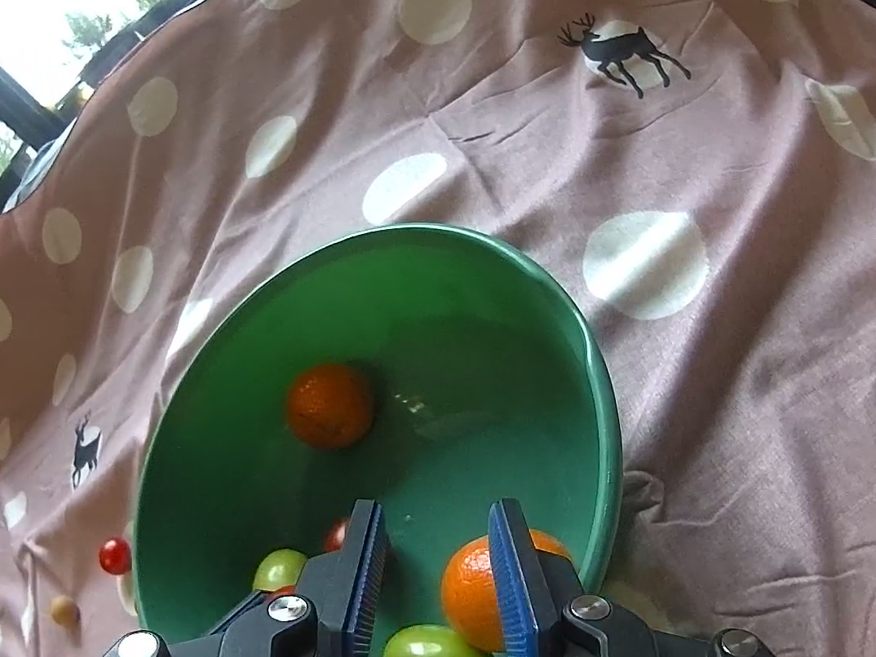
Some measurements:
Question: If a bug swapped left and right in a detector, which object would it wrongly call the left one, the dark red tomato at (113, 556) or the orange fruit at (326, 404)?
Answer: The orange fruit.

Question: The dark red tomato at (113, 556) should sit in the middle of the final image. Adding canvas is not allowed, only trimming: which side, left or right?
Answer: Right.

